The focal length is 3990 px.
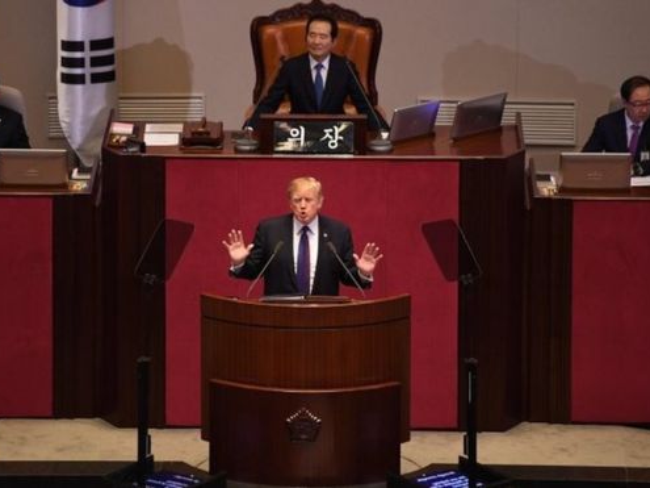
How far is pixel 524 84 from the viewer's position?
2535 cm

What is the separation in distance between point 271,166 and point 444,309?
1.02 meters

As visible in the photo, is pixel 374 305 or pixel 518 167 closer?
pixel 374 305

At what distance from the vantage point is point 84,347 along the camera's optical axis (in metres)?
17.9

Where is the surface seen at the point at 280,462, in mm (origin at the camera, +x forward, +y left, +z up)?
(14976, 168, -819)

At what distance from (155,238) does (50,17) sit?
10414 millimetres

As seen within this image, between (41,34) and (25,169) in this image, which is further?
(41,34)

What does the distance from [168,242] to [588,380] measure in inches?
79.6

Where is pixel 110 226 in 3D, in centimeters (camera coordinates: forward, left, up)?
(1757, 94, 8)

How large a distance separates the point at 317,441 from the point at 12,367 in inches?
127

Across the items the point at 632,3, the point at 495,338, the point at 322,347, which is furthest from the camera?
the point at 632,3

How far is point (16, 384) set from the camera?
1790 centimetres

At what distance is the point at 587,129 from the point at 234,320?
10771 mm

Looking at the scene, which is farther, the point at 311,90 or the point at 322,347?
the point at 311,90

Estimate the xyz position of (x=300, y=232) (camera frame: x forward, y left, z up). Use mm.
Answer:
(16468, 103, 49)

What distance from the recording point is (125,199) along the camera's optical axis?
17.4m

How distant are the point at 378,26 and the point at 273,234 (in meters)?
5.38

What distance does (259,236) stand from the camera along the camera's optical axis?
1648 centimetres

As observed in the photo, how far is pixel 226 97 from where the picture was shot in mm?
25558

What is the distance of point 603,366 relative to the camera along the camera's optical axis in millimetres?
17839

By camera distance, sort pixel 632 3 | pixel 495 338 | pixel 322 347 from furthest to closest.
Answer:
pixel 632 3 → pixel 495 338 → pixel 322 347

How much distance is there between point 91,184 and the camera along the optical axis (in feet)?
58.5

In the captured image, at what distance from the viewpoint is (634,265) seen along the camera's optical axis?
17.7 m
